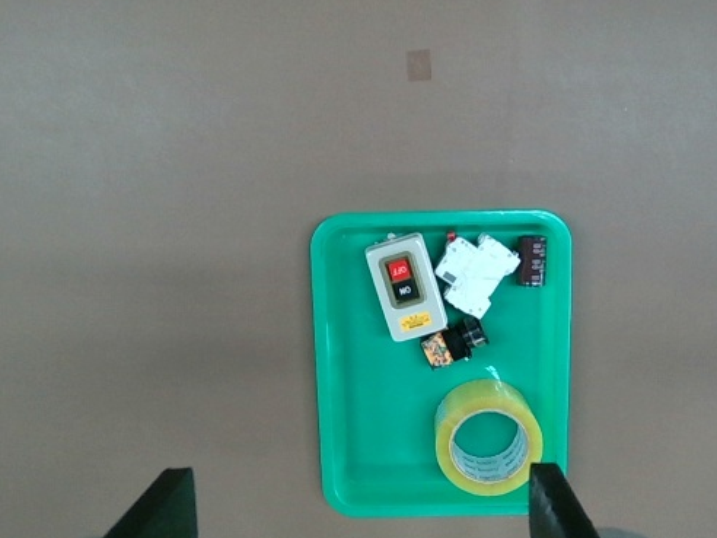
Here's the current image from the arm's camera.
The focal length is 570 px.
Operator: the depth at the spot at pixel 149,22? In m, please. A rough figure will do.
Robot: Approximately 0.58 metres.
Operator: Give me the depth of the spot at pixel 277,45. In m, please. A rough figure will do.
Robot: The spot at pixel 277,45 sits about 0.57 metres away.
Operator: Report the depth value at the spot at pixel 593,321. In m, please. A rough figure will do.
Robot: Its depth is about 0.59 metres.
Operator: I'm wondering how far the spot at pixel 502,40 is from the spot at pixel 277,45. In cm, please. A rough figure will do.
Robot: Somewhere around 22 centimetres.
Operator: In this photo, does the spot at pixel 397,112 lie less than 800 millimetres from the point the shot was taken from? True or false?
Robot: true
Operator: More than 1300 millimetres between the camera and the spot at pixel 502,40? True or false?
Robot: false
